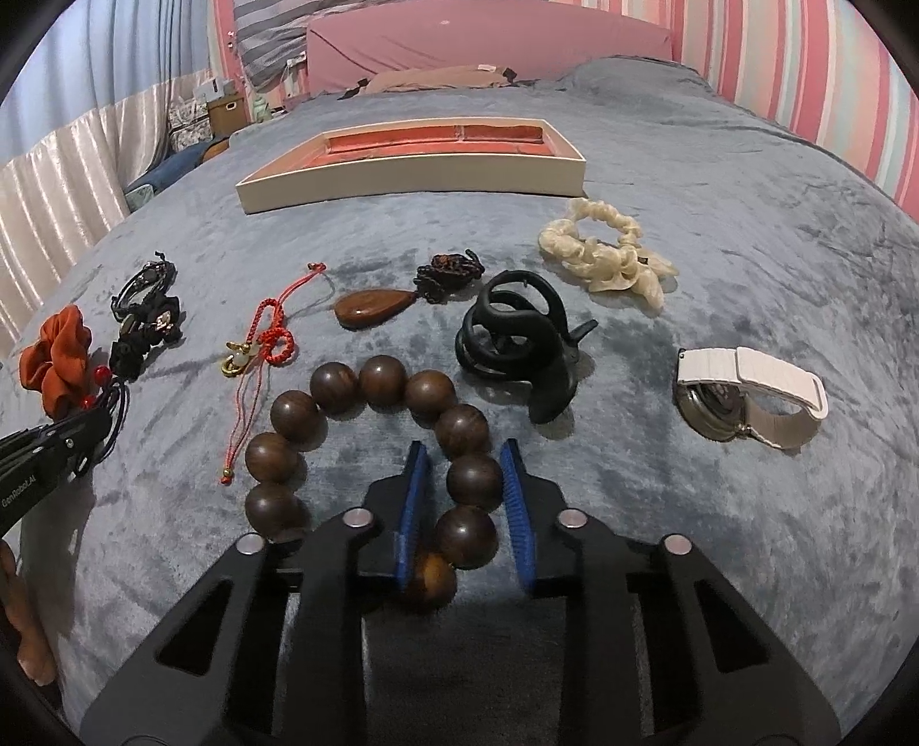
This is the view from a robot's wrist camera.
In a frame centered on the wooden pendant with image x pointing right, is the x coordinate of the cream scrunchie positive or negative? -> positive
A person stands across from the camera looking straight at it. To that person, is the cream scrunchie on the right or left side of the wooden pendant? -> left
